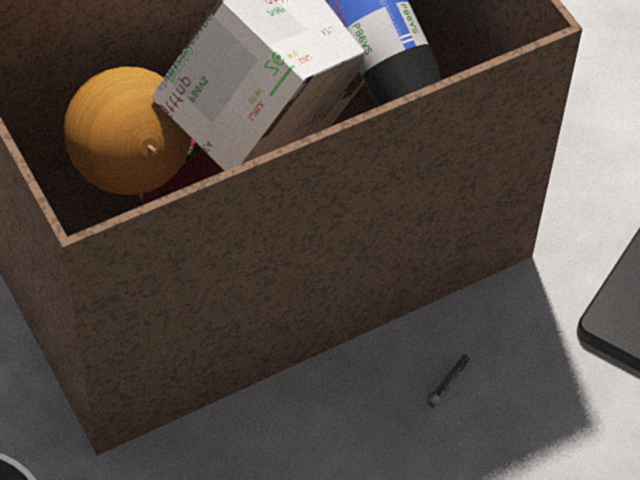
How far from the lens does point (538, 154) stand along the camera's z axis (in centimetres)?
106.1

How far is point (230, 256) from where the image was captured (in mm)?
978

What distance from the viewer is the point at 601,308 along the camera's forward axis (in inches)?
44.34

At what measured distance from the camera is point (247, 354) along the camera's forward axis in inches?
42.19

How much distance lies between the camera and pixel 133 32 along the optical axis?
1.115m

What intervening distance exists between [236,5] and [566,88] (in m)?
0.187

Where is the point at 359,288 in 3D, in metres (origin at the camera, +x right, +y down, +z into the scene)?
(0.023, 0.028, 1.078)

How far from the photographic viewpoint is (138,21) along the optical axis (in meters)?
1.109

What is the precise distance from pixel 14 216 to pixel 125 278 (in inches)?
3.56

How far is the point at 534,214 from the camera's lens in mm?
1117

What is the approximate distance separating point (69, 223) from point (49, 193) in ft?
0.089

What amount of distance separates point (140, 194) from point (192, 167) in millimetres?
50

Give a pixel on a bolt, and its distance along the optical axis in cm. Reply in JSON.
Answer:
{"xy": [447, 382], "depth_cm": 110.1}

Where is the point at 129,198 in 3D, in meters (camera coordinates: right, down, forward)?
(-0.121, -0.026, 1.174)

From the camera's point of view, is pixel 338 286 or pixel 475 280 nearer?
pixel 338 286

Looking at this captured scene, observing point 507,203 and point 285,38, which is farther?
point 507,203

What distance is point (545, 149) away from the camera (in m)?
1.060
